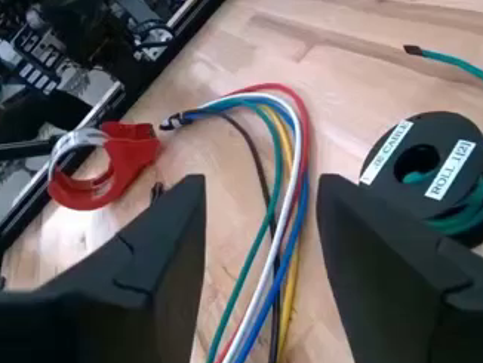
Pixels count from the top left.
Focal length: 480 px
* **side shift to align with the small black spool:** right: 10 cm
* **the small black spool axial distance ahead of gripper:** 13 cm
